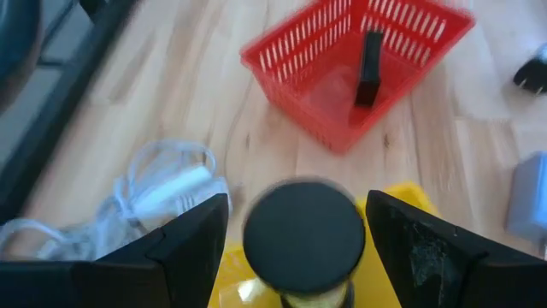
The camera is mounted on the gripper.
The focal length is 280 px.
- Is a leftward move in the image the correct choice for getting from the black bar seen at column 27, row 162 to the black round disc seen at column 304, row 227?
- No
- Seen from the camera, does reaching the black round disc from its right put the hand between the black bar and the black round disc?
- No
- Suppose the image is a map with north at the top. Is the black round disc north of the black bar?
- No
